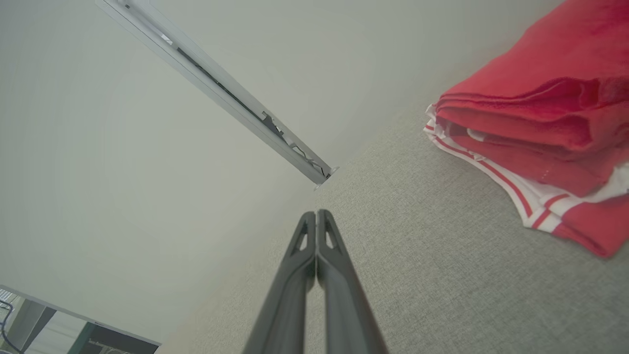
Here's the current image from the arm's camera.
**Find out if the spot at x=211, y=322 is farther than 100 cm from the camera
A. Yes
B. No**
B

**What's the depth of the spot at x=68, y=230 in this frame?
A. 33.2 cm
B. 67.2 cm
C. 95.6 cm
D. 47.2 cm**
B

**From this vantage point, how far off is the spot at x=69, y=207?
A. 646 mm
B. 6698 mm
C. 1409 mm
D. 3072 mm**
A

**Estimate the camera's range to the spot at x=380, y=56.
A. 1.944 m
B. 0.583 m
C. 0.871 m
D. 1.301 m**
B

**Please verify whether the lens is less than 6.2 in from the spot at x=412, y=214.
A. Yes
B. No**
B

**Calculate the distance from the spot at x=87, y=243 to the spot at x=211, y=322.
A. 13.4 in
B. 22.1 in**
B

